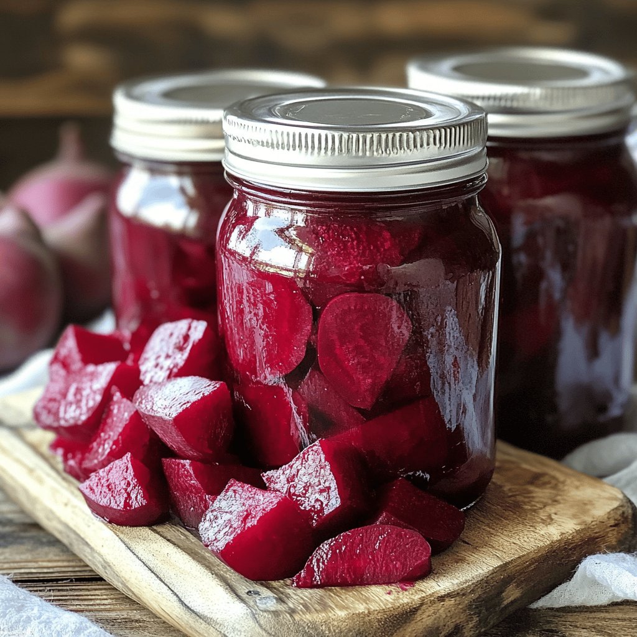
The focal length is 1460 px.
distance the pickled beet slice at pixel (367, 558) and the glass mason jar at pixel (364, 283)
I need it in centimeters. Answer: Between the pickled beet slice at pixel (367, 558) and the glass mason jar at pixel (364, 283), the distance is 8.2 cm.
Width across the glass mason jar at pixel (364, 283), please. I need it in centimeters. Answer: The real-world width of the glass mason jar at pixel (364, 283) is close to 8.6 cm.
Tell me how wide the pickled beet slice at pixel (367, 558) is. I need it in centimeters. Answer: The real width of the pickled beet slice at pixel (367, 558) is roughly 1.7 cm.
The silver metal jar lid at pixel (355, 139) and the pickled beet slice at pixel (367, 558): which is the larger item? Answer: Of the silver metal jar lid at pixel (355, 139) and the pickled beet slice at pixel (367, 558), the object with the longer maximum extent is the silver metal jar lid.
i need the depth for the pickled beet slice at pixel (367, 558)
I need it in centimeters. Answer: The range from the camera to the pickled beet slice at pixel (367, 558) is 43.2 cm.
So how far away from us is the silver metal jar lid at pixel (355, 139) in this picture in centimeters? Answer: Looking through the camera, the silver metal jar lid at pixel (355, 139) is about 42.7 cm away.
Could you estimate how far the glass mason jar at pixel (364, 283) is from the camera in centimeters? Answer: The range from the camera to the glass mason jar at pixel (364, 283) is 43.4 cm.
